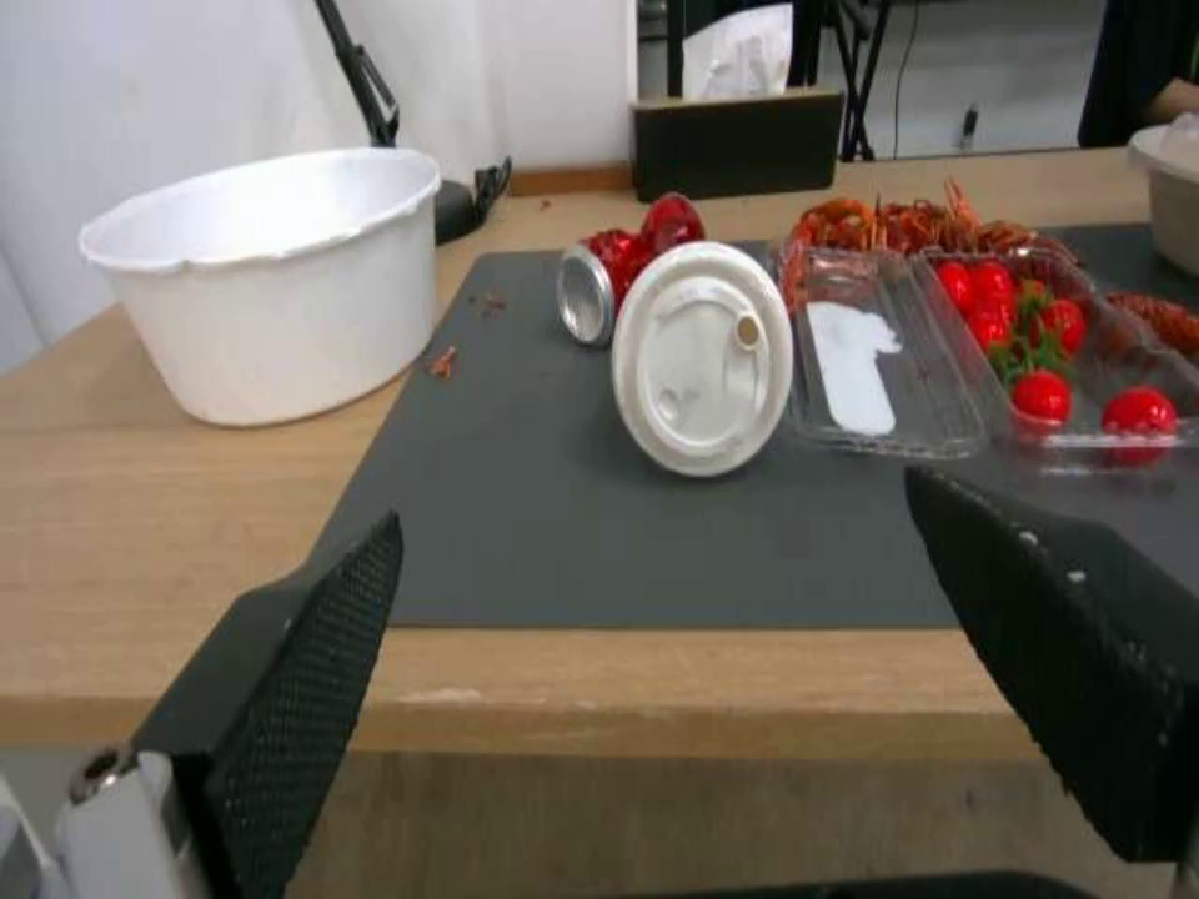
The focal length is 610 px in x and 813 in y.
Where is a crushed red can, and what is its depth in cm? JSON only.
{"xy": [601, 266], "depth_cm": 41.4}
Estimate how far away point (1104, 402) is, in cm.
32.8
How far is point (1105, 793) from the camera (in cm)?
7.5
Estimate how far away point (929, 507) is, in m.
0.115
